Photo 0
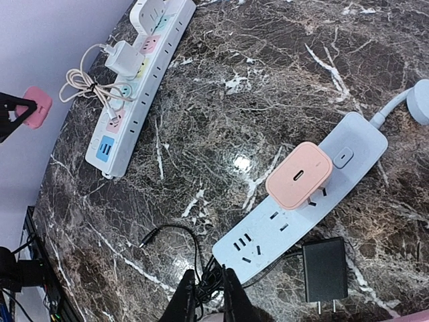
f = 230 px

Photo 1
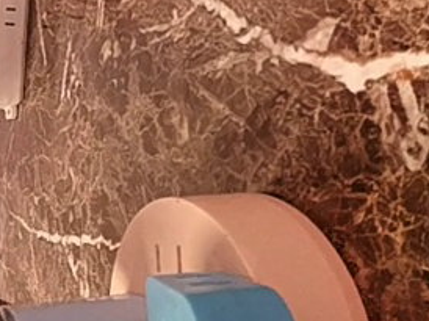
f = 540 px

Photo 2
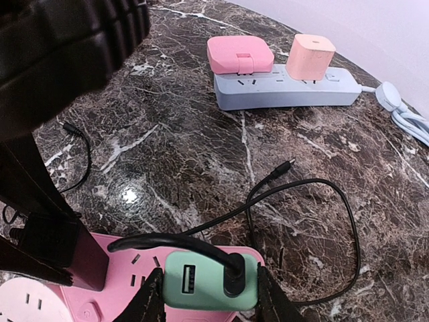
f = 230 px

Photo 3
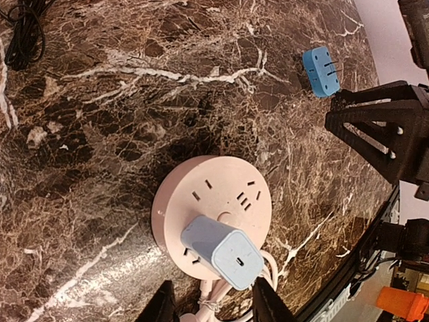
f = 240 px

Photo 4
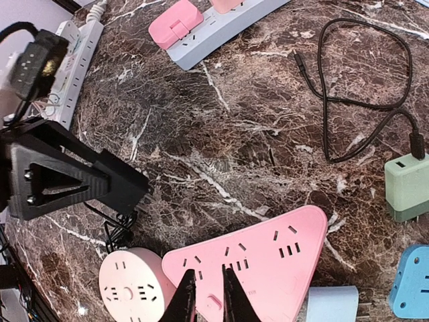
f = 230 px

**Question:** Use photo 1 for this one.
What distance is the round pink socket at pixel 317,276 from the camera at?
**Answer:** 12.3 cm

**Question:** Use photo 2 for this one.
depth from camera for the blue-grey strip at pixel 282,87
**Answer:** 21.2 cm

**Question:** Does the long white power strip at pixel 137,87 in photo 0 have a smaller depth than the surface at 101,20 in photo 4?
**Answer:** Yep

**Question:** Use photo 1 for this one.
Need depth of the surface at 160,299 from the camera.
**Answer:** 10.6 cm

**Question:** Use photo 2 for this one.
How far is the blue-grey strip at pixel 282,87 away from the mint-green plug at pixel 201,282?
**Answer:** 19.3 cm

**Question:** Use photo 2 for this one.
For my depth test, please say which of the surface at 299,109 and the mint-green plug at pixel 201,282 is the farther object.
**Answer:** The surface at 299,109

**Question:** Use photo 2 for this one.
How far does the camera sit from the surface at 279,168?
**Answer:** 19.2 cm

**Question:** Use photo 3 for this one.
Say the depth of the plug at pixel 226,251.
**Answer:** 12.8 cm

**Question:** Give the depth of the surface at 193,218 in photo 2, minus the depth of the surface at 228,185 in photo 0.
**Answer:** -5.3 cm

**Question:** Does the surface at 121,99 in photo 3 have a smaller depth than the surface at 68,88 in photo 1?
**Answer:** Yep

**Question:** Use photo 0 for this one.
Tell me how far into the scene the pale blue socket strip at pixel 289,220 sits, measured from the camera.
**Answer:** 16.7 cm

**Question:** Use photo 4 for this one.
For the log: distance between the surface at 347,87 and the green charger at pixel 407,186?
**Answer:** 11.0 cm

